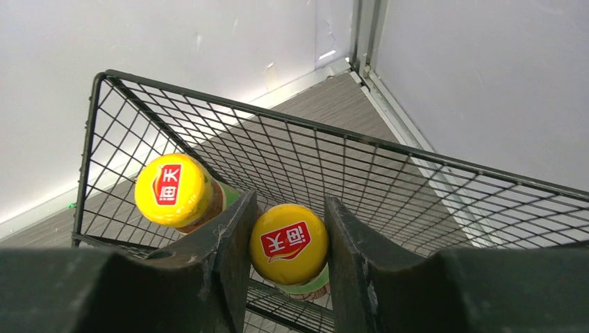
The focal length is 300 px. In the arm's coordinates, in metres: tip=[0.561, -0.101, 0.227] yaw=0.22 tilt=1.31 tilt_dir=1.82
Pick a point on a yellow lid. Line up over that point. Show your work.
Yellow lid: pixel (289, 241)
Spot straight below the gripper: (319, 259)
Offset right in the picture ~ 0.004 m
Offset up in the picture ~ -0.024 m, after correcting for the viewing angle (in raw pixels, the point is above the landing spot)
Picture right, in the arm's axes = (cos(yaw), sin(yaw)) = (cos(0.22), sin(0.22)) = (0.976, 0.218)
Picture up, in the arm's axes = (-sin(yaw), cos(yaw)) = (-0.218, 0.976)
Move = offset right * picture right + offset up * picture up = 0.004 * (0.976, 0.218) + (-0.024) * (-0.218, 0.976) = (0.009, -0.023) m
Goal = tip + move = (0.561, -0.101) + (0.009, -0.023) = (0.570, -0.124) m
Length of the move = sqrt(0.009**2 + (-0.023)**2) = 0.025 m
Lined up already (within 0.02 m)? 0.025 >= 0.02, so no
